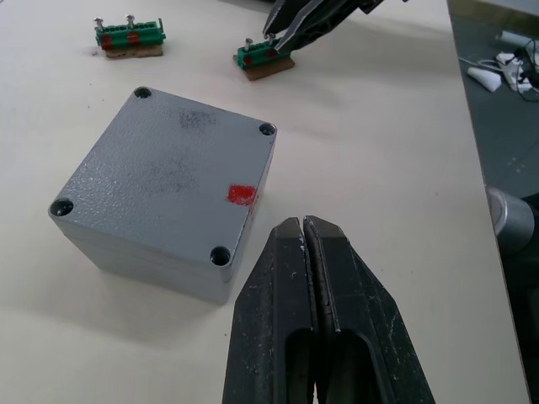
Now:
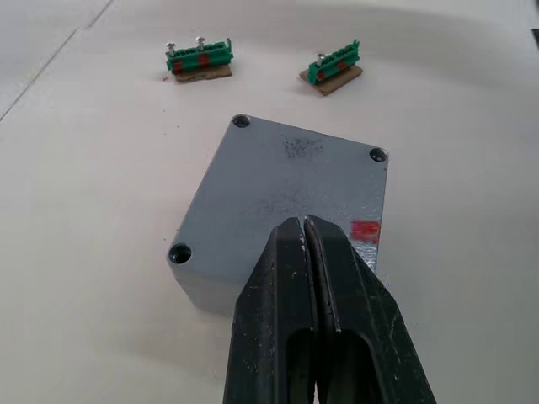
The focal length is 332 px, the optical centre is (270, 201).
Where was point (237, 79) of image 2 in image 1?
[167, 59]
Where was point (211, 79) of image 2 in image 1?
[142, 58]
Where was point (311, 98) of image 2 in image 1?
[235, 81]
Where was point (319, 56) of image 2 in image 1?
[247, 42]
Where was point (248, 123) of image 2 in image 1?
[149, 95]
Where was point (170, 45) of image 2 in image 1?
[98, 20]
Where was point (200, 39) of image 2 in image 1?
[130, 17]
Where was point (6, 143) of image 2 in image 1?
out of view
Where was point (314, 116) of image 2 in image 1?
[239, 100]
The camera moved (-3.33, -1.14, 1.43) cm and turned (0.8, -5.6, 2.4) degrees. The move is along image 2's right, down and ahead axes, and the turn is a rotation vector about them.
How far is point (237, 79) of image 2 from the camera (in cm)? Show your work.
Same point in image 1: (167, 59)
Lens distortion: small
With the camera's turn undone = (167, 59) rotated by (-0.8, 5.6, -2.4) degrees = (197, 72)
Parallax in x = 197 − 237 = -40 px
Pixels from centre = 197 − 270 = -73 px
Depth = (focal length × move right − pixels from centre × move ahead) ÷ parallax = (332 × (-3.33) − (-73) × 1.43) ÷ (-40) = (-1105.56 − (-104.39)) ÷ (-40) = -1001.17 ÷ (-40) = 25.0 cm
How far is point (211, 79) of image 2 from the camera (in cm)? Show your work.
Same point in image 1: (142, 58)
Lens distortion: small
With the camera's turn undone = (142, 58) rotated by (-0.8, 5.6, -2.4) degrees = (173, 73)
Parallax in x = 173 − 211 = -38 px
Pixels from centre = 173 − 270 = -97 px
Depth = (focal length × move right − pixels from centre × move ahead) ÷ parallax = (332 × (-3.33) − (-97) × 1.43) ÷ (-38) = (-1105.56 − (-138.71)) ÷ (-38) = -966.85 ÷ (-38) = 25.4 cm
